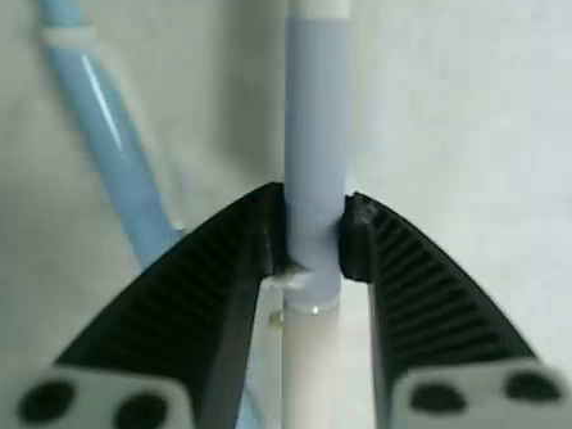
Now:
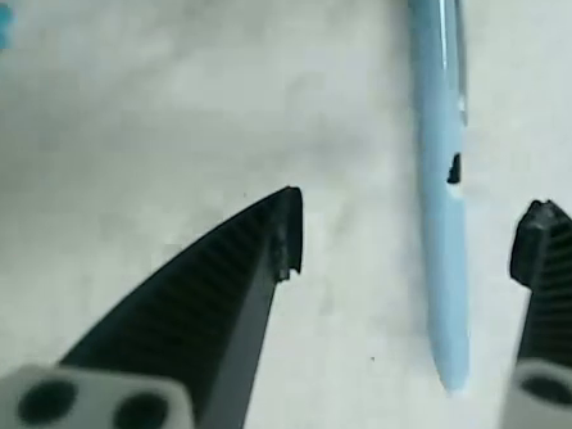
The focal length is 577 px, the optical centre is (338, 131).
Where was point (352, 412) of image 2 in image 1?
out of view
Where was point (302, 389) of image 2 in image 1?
out of view
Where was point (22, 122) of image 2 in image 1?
out of view
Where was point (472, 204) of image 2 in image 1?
hidden
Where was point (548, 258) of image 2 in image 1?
on the gripper
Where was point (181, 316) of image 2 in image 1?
on the gripper
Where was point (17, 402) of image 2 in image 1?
on the gripper
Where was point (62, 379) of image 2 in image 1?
on the gripper
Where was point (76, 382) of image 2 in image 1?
on the gripper
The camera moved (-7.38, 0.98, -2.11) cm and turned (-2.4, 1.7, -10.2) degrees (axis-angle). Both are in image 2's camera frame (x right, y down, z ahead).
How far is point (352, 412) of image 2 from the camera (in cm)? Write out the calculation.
Same point in image 1: out of view, so can't triangulate
Estimated depth ≈ 18.9 cm
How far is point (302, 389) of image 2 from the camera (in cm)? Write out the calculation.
Same point in image 1: out of view, so can't triangulate
Estimated depth ≈ 18.6 cm
